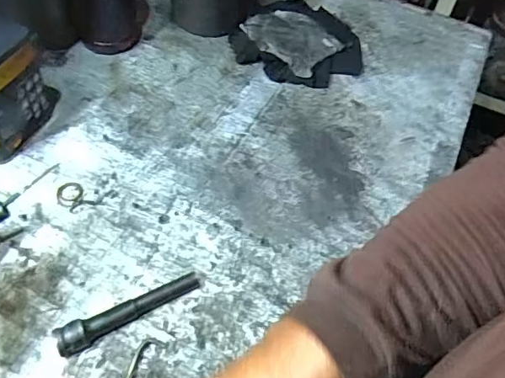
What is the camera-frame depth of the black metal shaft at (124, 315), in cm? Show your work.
Edges: (57, 346), (199, 275)
True size across the view: about 13.9 cm
Size in the image = sqrt((199 - 57)^2 + (346 - 275)^2) = 159 px
Focal length: about 490 px
Distance = focal length * true size / size in the image = 490 * 13.9 / 159 = 42.8 cm
